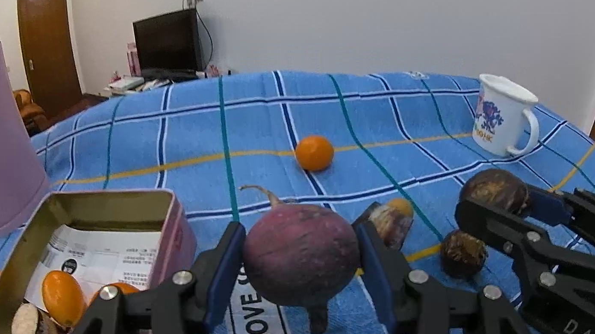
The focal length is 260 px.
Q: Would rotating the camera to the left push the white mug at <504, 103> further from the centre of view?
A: yes
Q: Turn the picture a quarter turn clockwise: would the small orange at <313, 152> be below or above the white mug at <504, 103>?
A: above
